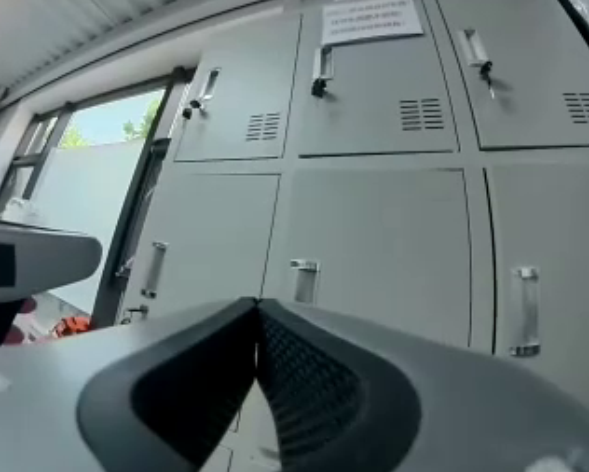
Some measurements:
Input: does the camera sit more than 0.4 m from the surface at (168, 163)
Format: JSON
Output: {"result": true}
Input: Given the surface at (136, 286) and the surface at (116, 107), return the one closer to the camera. Format: JSON
Output: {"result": "surface at (136, 286)"}
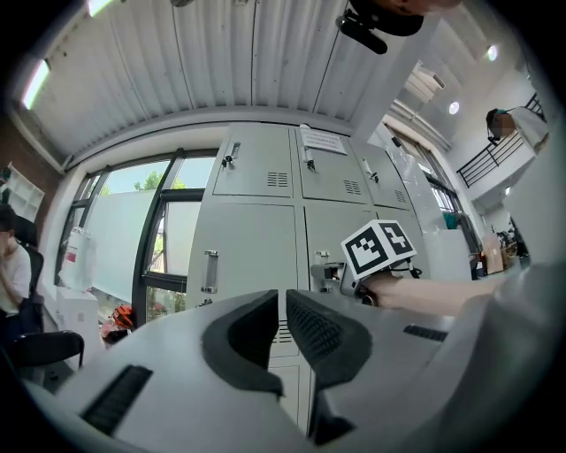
Input: does the camera sit more than 0.27 m from the surface at (236, 184)
Format: JSON
Output: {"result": true}
Input: Given the surface at (355, 253) and the surface at (179, 147), return the one closer to the camera. Format: JSON
Output: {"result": "surface at (355, 253)"}
